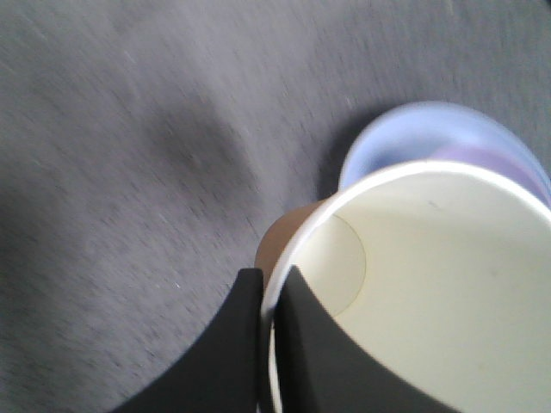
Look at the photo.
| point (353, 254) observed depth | 20.4 centimetres |
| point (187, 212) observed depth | 34.6 centimetres |
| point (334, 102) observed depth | 40.9 centimetres |
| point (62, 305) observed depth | 30.5 centimetres |
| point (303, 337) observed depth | 8.0 centimetres |
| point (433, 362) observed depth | 14.7 centimetres |
